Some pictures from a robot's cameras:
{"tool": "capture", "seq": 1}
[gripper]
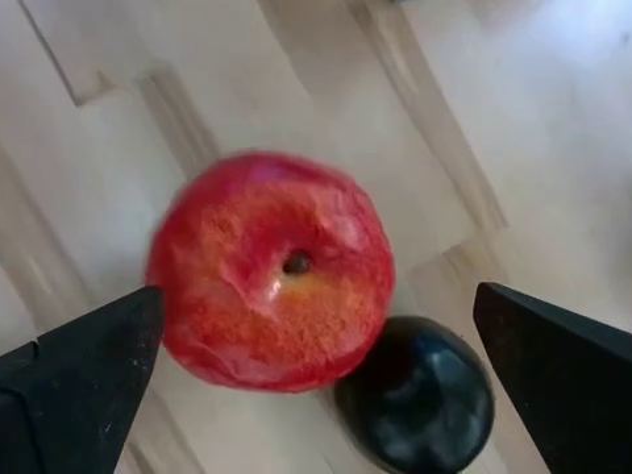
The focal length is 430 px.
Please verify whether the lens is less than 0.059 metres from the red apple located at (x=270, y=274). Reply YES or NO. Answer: NO
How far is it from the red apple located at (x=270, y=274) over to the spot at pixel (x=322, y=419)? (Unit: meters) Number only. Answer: 0.100
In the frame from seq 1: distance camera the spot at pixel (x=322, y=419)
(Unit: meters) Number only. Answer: 0.185
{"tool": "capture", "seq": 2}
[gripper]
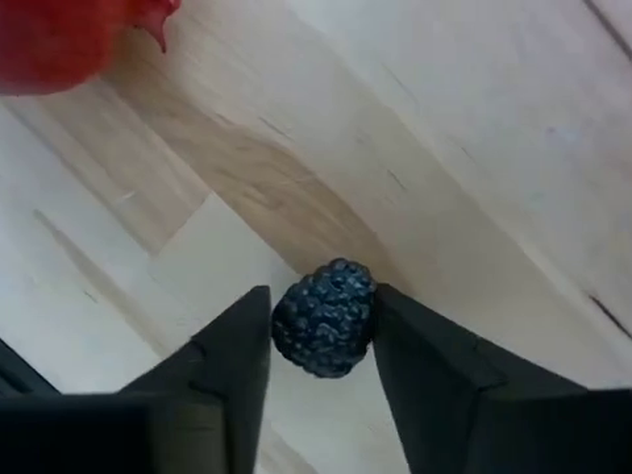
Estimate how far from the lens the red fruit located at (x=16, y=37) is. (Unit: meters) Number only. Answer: 0.063
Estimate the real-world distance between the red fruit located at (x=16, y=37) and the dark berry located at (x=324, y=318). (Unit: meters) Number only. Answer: 0.076
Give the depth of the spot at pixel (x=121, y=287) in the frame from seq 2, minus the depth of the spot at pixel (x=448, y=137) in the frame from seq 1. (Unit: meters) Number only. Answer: -0.081
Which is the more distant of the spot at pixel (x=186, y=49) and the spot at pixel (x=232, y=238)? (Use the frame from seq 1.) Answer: spot at pixel (x=186, y=49)
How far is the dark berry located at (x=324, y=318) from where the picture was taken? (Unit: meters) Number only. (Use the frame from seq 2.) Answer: 0.096
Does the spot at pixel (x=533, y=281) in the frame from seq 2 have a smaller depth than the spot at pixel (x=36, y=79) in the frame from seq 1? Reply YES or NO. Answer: YES
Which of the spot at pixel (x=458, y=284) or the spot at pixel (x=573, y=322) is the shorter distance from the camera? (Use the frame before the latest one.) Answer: spot at pixel (x=573, y=322)
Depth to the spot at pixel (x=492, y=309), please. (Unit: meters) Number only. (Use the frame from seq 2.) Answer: 0.102
